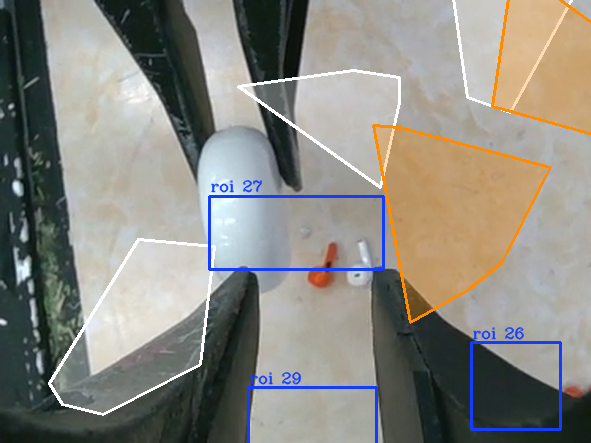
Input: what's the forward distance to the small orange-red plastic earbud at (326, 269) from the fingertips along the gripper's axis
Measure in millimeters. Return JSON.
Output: {"value_mm": 154}
